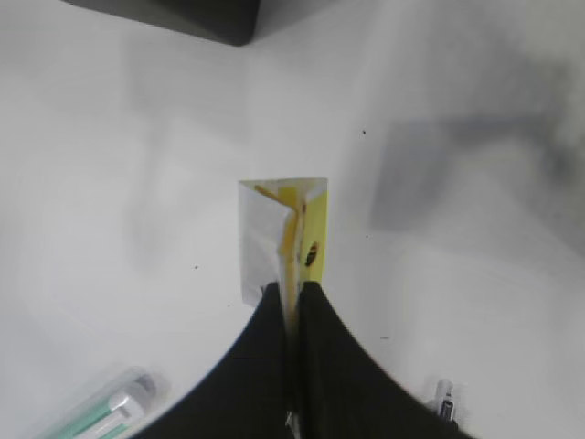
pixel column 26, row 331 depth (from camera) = 20.1 centimetres.
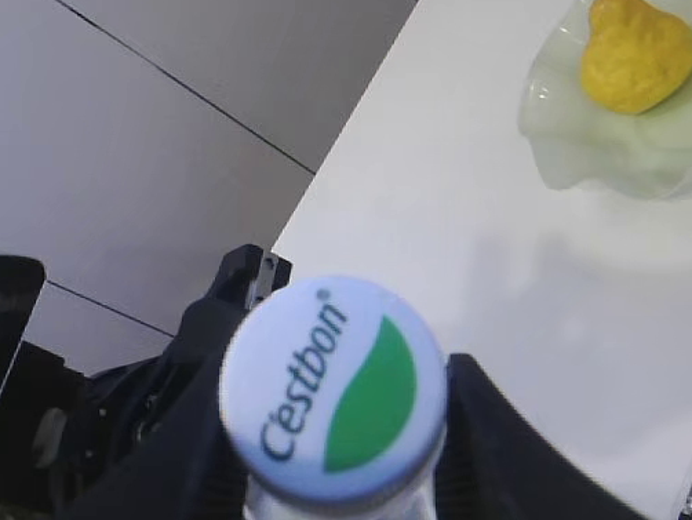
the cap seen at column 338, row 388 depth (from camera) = 9.4 centimetres.
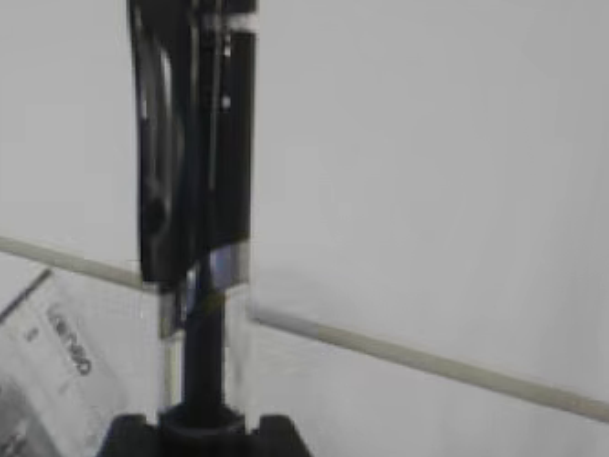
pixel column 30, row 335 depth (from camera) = 11.7 centimetres.
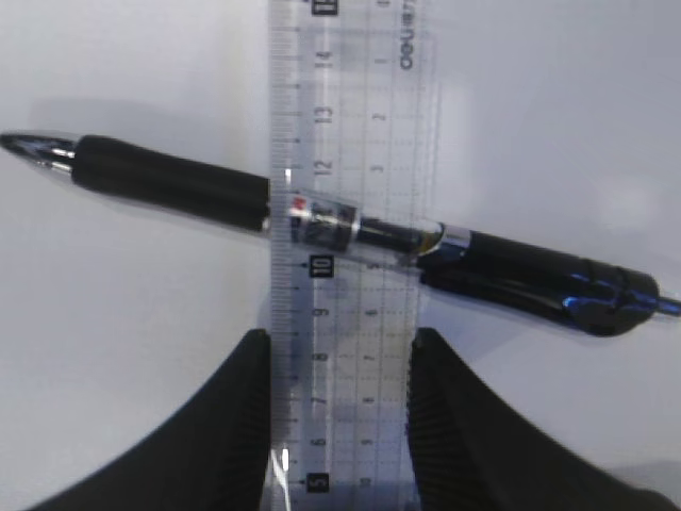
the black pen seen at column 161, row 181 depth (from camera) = 10.4 centimetres.
